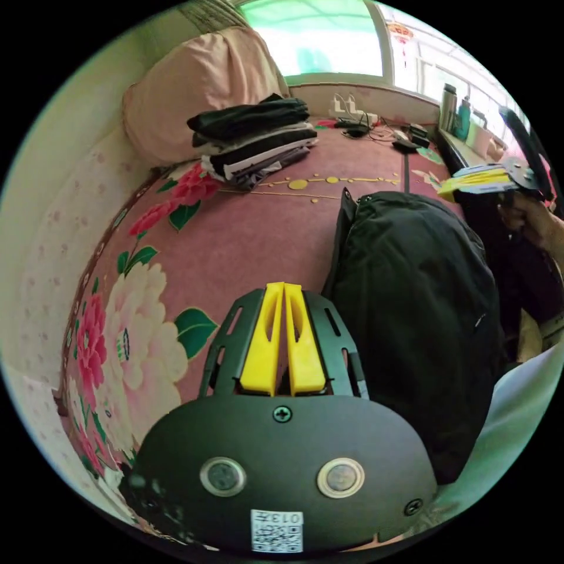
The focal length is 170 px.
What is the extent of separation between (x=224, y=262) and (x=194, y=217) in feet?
0.92

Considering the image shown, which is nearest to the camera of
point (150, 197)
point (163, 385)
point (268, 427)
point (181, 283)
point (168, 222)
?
point (268, 427)

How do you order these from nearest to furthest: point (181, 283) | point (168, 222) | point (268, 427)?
point (268, 427)
point (181, 283)
point (168, 222)

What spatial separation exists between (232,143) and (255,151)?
81 millimetres

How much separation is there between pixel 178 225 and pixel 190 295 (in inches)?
12.69

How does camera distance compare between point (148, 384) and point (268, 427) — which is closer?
point (268, 427)

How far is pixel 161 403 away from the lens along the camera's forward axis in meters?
0.26

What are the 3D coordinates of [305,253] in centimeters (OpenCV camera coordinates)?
(4.5, -6.9, 33.7)

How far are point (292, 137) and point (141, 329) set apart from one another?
78.9 centimetres

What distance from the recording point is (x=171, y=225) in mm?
519

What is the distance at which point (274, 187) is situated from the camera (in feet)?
1.51

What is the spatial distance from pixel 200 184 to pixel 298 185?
1.576ft

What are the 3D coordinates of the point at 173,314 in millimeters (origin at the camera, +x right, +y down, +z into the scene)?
(-266, 67, 345)

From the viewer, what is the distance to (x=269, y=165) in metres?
0.47

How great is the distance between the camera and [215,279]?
0.36 metres

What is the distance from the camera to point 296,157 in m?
0.49

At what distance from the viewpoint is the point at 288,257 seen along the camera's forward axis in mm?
341

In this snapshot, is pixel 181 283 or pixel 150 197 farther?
pixel 150 197

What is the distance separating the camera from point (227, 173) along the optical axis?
0.43 meters

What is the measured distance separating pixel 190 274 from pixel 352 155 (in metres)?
0.67

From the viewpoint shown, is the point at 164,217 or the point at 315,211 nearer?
the point at 315,211

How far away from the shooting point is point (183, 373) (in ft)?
0.91

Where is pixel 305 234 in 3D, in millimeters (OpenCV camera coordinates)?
(49, -116, 357)
